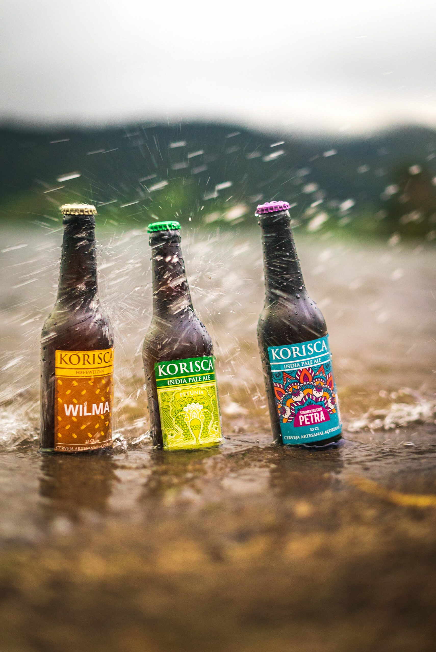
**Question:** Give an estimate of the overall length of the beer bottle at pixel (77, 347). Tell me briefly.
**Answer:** 218mm or so.

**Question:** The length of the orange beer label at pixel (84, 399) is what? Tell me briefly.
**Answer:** Estimated 85mm.

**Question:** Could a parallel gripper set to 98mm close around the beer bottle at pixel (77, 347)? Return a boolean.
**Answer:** True

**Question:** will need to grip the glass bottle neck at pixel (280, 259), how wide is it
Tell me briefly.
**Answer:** 31mm

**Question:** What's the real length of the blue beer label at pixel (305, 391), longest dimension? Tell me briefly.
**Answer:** Around 85mm long.

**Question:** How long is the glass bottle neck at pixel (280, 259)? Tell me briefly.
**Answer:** Maybe 79mm.

